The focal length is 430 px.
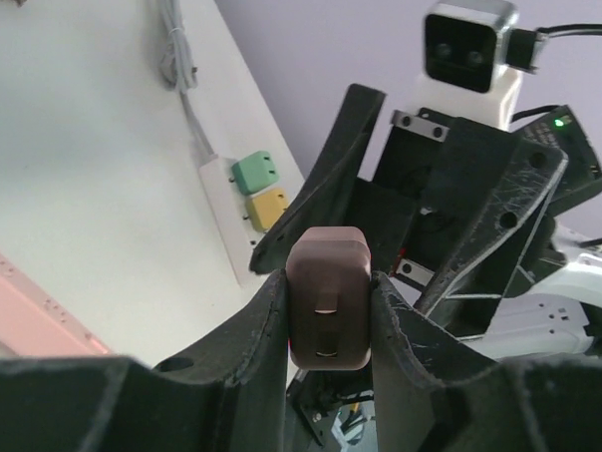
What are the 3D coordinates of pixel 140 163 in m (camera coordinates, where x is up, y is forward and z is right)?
(0.065, 0.456, -0.165)

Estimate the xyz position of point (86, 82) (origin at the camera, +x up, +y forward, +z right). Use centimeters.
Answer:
(14.1, 43.7, -20.9)

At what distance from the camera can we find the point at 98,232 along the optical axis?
383 mm

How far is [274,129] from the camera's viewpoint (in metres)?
0.77

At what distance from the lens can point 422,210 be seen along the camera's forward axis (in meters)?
0.24

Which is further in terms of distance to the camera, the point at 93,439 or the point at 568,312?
the point at 568,312

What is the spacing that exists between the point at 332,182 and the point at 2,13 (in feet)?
1.16

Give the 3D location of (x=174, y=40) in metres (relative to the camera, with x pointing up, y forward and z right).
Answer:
(0.230, 0.545, -0.155)

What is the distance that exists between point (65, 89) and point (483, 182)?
38.2cm

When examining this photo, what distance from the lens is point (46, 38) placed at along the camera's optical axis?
417mm

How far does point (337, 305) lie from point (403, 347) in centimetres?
5.3

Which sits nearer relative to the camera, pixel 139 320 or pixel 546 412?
pixel 546 412

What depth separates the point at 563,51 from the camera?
2.107 feet

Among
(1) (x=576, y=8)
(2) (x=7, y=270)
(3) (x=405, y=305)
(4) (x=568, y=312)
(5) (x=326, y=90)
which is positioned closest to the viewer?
(3) (x=405, y=305)

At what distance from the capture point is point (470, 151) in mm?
219

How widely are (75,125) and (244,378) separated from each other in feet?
1.34

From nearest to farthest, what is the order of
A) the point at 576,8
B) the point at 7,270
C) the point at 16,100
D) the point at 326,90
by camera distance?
the point at 7,270 → the point at 16,100 → the point at 576,8 → the point at 326,90

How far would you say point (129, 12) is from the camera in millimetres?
540

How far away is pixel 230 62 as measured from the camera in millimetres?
719

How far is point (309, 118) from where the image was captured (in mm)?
812

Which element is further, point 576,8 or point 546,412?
point 576,8

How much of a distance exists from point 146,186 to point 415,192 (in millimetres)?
304

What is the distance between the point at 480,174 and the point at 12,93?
368 mm
